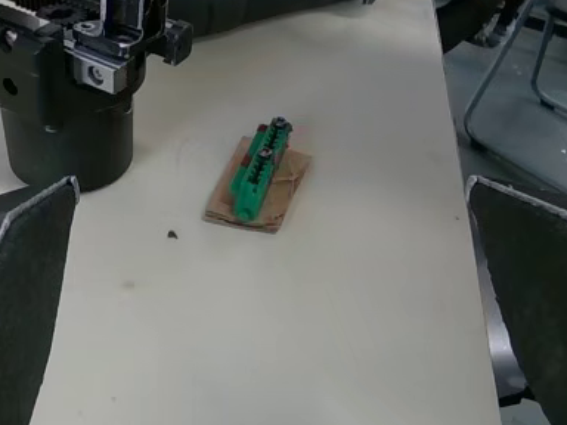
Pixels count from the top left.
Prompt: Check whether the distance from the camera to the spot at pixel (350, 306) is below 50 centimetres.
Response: yes

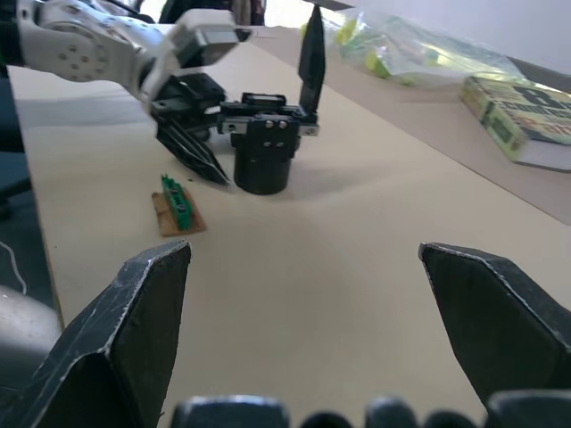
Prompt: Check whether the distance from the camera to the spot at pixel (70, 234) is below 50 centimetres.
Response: yes

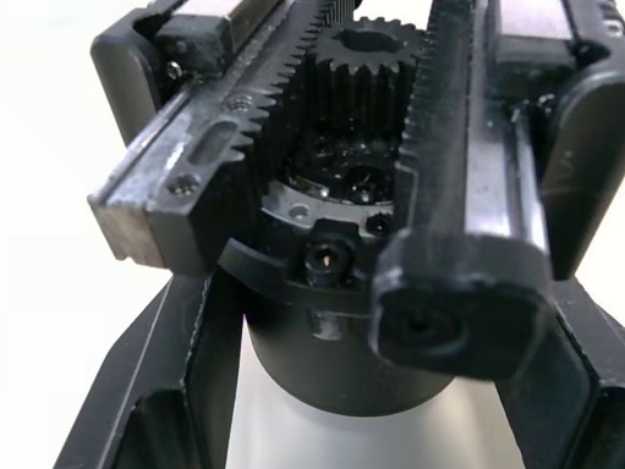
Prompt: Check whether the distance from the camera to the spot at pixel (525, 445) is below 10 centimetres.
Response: yes

